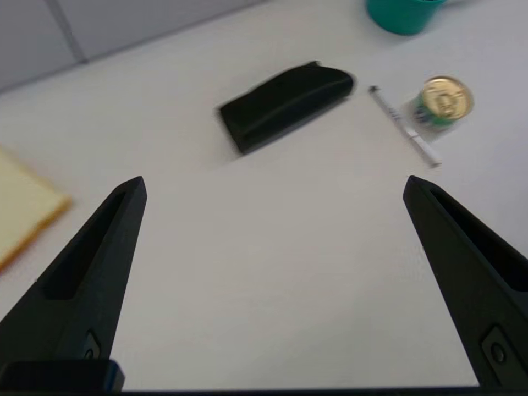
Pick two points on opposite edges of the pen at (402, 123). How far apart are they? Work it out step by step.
Real size ≈ 14.2 cm
Endpoints: (370, 87), (439, 164)
Size in pixels = sqrt((439 - 370)^2 + (164 - 87)^2) = 103 px
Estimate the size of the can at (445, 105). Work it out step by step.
Real size ≈ 6.3 cm
Endpoints: (421, 90), (463, 116)
Size in pixels = sqrt((463 - 421)^2 + (116 - 90)^2) = 49 px
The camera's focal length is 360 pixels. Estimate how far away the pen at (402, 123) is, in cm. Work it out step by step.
Depth = focal length * real size / size in pixels = 360 * 14.2 / 103 = 49.6 cm
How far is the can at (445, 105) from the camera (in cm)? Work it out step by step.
Depth = focal length * real size / size in pixels = 360 * 6.3 / 49 = 46.3 cm
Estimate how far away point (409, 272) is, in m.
0.41
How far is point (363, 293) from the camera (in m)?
0.40
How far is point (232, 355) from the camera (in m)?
0.36
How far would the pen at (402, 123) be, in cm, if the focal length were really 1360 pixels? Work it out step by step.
Depth = focal length * real size / size in pixels = 1360 * 14.2 / 103 = 187.5 cm
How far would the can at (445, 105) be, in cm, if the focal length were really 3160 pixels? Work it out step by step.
Depth = focal length * real size / size in pixels = 3160 * 6.3 / 49 = 406.3 cm
